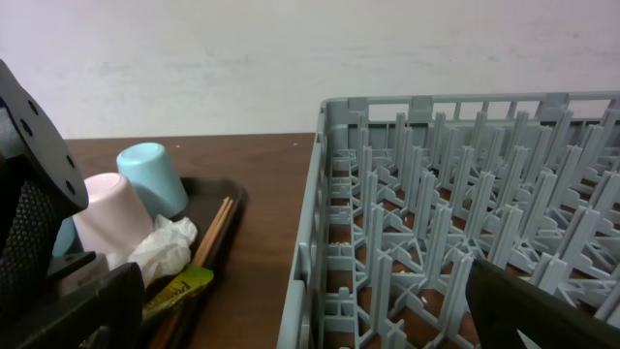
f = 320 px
point (x=531, y=200) minus point (x=55, y=218) depth: 19 cm
point (x=291, y=131) distance from viewpoint: 62 cm
range offset point (x=79, y=128) behind point (x=360, y=232): 31 cm
camera depth of point (x=72, y=211): 12 cm
depth to point (x=182, y=283): 28 cm
